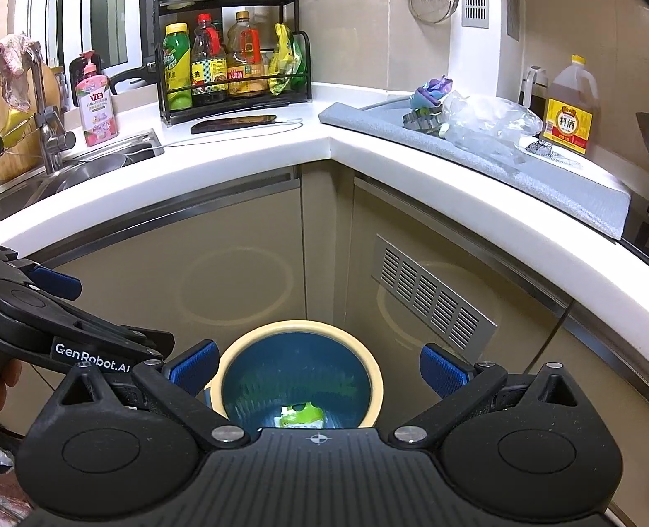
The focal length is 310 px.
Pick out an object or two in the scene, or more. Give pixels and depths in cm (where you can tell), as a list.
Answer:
- bin (375, 382): 47.0 cm
- clear plastic bag (489, 119)

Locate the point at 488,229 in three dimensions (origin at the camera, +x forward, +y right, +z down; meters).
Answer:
(0.267, 0.158, -0.033)

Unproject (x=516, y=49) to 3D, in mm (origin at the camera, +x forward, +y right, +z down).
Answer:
(524, 483, -542)

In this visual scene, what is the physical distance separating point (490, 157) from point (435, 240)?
0.125 meters

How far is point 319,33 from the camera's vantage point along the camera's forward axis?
2.202 feet

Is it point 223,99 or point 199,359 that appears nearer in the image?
point 199,359

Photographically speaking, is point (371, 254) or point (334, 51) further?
point (334, 51)

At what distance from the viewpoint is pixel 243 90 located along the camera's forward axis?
0.694 m

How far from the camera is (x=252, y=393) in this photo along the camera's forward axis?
0.600 metres

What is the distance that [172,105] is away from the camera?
0.618 metres

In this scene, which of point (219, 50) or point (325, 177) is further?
point (219, 50)

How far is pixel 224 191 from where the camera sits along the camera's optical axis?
1.324ft

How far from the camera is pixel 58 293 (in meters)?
0.170

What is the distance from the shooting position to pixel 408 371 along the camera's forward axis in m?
0.492

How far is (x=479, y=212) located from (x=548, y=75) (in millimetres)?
623

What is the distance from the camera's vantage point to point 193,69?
603 millimetres

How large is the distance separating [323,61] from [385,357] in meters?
0.749

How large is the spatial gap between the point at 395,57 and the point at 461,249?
0.486m
